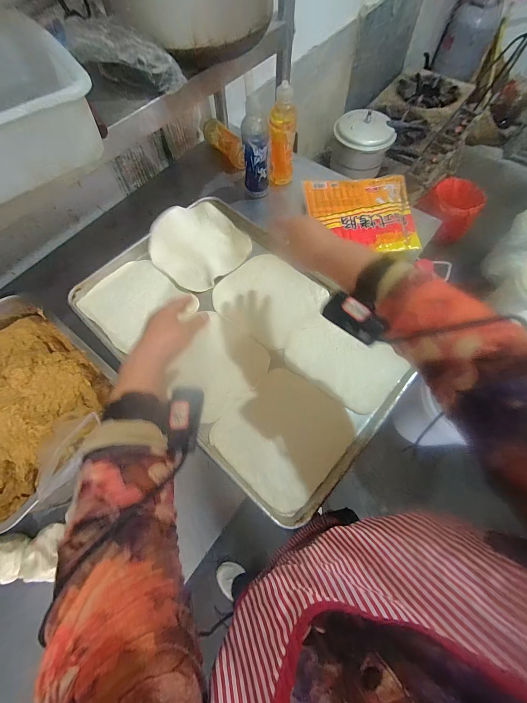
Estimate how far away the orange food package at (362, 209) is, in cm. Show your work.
Edges: (308, 213), (412, 214)
Actual span ~ 27.7 cm
Span in the image = sqrt((412 - 308)**2 + (214 - 213)**2) = 104 px
Focal length ~ 280 px
Depth = focal length * actual span / span in the image = 280 * 27.7 / 104 = 74.6 cm
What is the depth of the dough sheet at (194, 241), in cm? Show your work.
Edges: (162, 213), (229, 273)
Actual span ~ 19.3 cm
Span in the image = sqrt((229 - 162)**2 + (273 - 213)**2) = 90 px
Depth = focal length * actual span / span in the image = 280 * 19.3 / 90 = 60.0 cm
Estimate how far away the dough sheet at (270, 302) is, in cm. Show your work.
Edges: (232, 272), (304, 325)
Actual span ~ 18.3 cm
Span in the image = sqrt((304 - 232)**2 + (325 - 272)**2) = 89 px
Depth = focal length * actual span / span in the image = 280 * 18.3 / 89 = 57.6 cm
